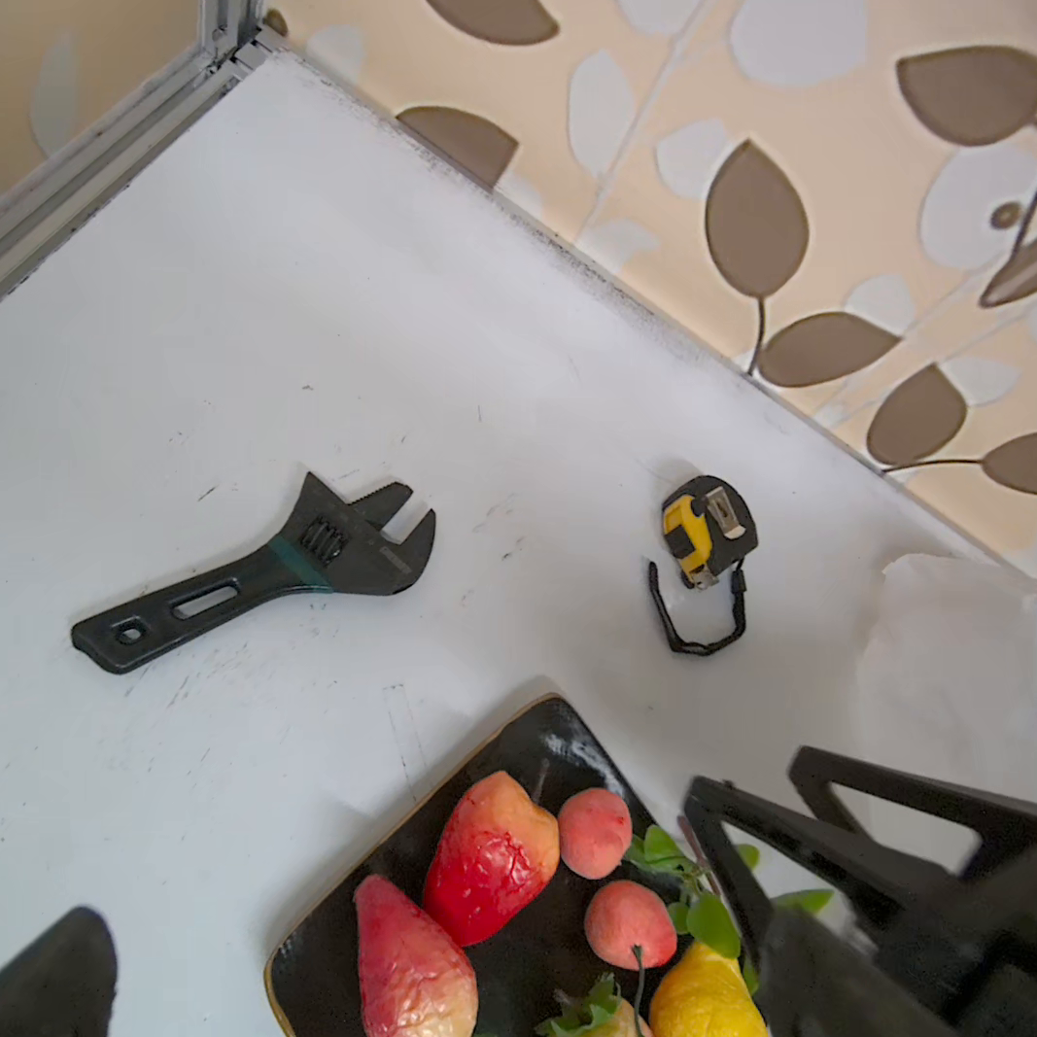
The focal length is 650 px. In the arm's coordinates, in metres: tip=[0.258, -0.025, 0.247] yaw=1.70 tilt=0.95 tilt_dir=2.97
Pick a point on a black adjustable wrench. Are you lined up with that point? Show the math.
Black adjustable wrench: at (257, 579)
Spot straight below the gripper: (236, 915)
Offset right in the image ≈ -0.009 m (measured parallel to the ground, though from here the point appears right of the landing spot)
Offset up in the image ≈ 0.148 m
Image right, in the arm's axes = (cos(yaw), sin(yaw)) = (cos(1.70), sin(1.70)) = (-0.129, 0.992)
Image up, in the arm's axes = (-sin(yaw), cos(yaw)) = (-0.992, -0.129)
Move = offset right × image right + offset up × image up = -0.009 × (-0.129, 0.992) + 0.148 × (-0.992, -0.129) = (-0.146, -0.028) m
Goal = tip + move = (0.258, -0.025) + (-0.146, -0.028) = (0.112, -0.053) m
Length of the move = √((-0.146)² + (-0.028)²) = 0.149 m
Lined up (within 0.02 m)? 0.149 ≥ 0.02, so no
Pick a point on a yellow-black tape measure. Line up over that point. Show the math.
Yellow-black tape measure: at (707, 524)
Spot straight below the gripper: (236, 915)
Offset right in the image ≈ 0.280 m
Offset up in the image ≈ 0.220 m
Image right, in the arm's axes = (cos(yaw), sin(yaw)) = (cos(1.70), sin(1.70)) = (-0.129, 0.992)
Image up, in the arm's axes = (-sin(yaw), cos(yaw)) = (-0.992, -0.129)
Move = offset right × image right + offset up × image up = 0.280 × (-0.129, 0.992) + 0.220 × (-0.992, -0.129) = (-0.254, 0.249) m
Goal = tip + move = (0.258, -0.025) + (-0.254, 0.249) = (0.004, 0.224) m
Length of the move = √((-0.254)² + 0.249²) = 0.356 m
Lined up to begin with (within 0.02 m)? 0.356 ≥ 0.02, so no
